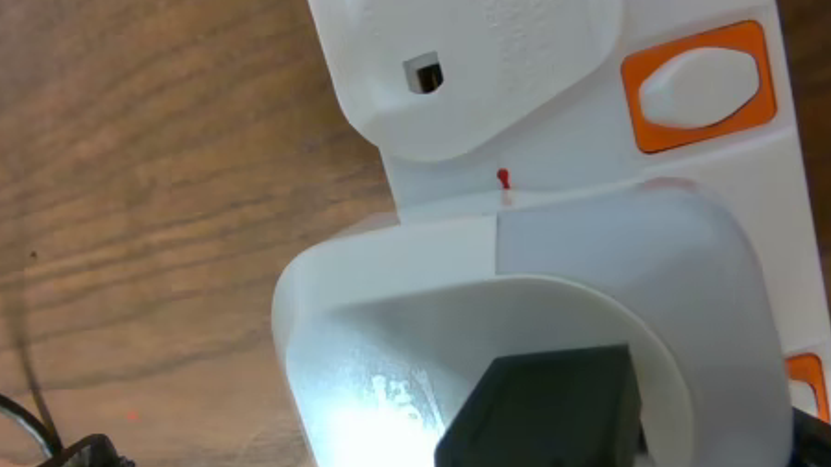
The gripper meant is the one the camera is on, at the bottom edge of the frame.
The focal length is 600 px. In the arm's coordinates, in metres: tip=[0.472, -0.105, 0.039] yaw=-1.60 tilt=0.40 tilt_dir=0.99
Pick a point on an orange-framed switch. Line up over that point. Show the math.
Orange-framed switch: pixel (702, 87)
Going straight down, the gripper lands at: (401, 465)
Gap right in the picture ≈ 0.039 m
Gap up in the picture ≈ 0.058 m
Picture right, in the arm's axes = (cos(yaw), sin(yaw)) = (cos(-1.60), sin(-1.60)) = (-0.029, -1.000)
Picture up, in the arm's axes = (-sin(yaw), cos(yaw)) = (1.000, -0.029)
Move = gap right × picture right + gap up × picture up = 0.039 × (-0.029, -1.000) + 0.058 × (1.000, -0.029) = (0.057, -0.041) m
Goal = tip + move = (0.472, -0.105) + (0.057, -0.041) = (0.529, -0.146) m
Distance to move = √(0.057² + (-0.041)²) = 0.070 m
Lined up before moving (within 0.02 m)? 0.070 ≥ 0.02, so no
